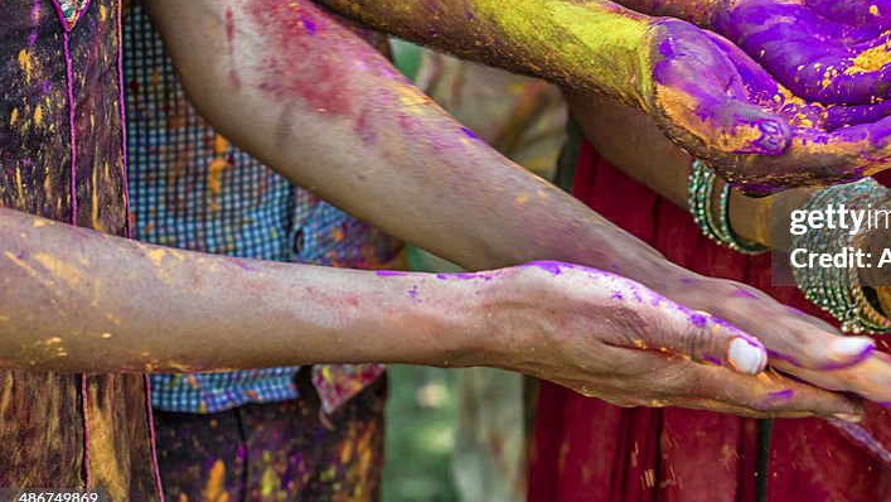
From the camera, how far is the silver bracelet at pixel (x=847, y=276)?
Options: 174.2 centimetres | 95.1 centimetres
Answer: 95.1 centimetres
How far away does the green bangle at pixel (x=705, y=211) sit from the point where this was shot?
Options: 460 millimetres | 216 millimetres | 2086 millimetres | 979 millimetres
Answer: 979 millimetres
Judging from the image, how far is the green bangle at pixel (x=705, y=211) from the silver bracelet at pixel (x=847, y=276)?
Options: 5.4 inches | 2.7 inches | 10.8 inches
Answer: 2.7 inches
